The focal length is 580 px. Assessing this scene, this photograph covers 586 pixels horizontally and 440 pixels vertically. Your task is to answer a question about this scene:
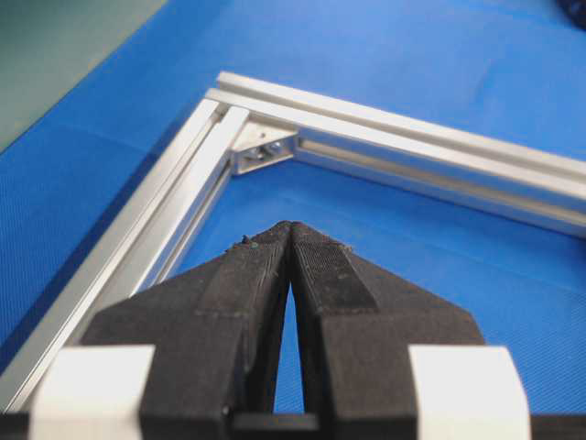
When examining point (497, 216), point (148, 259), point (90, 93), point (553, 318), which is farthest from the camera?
point (90, 93)

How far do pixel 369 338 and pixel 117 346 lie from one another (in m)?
0.033

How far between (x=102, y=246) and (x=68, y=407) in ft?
0.614

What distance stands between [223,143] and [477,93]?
194mm

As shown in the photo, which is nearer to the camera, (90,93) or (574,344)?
(574,344)

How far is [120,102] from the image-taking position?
36.4 cm

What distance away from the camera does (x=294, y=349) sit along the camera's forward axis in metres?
0.252

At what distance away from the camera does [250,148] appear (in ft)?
1.016

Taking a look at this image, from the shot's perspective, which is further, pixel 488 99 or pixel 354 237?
pixel 488 99

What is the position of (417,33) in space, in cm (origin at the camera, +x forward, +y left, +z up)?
(44.4, -10.3, 14.0)

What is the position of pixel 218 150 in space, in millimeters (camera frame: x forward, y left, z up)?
(298, 33, 33)

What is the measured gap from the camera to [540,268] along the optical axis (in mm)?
296

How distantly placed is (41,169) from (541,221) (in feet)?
0.893

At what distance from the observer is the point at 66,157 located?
12.91 inches

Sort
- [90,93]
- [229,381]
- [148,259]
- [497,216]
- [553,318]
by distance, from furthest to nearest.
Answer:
[90,93]
[497,216]
[553,318]
[148,259]
[229,381]

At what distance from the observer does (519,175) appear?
300mm

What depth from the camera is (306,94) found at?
335 millimetres

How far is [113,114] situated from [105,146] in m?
0.030

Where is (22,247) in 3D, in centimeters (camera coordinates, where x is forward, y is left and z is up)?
(28.3, 12.7, -1.5)

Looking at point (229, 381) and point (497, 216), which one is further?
point (497, 216)

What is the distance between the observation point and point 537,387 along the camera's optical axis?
25.1 centimetres

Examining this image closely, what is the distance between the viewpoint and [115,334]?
7.8cm

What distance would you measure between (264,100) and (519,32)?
243 mm
